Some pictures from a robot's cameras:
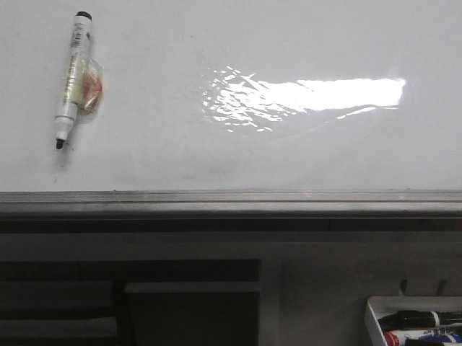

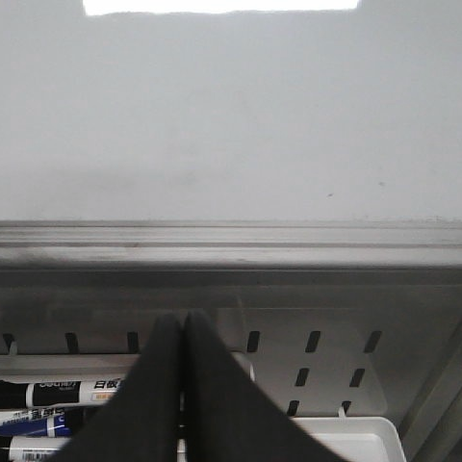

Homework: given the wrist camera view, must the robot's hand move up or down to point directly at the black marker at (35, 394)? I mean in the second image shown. down
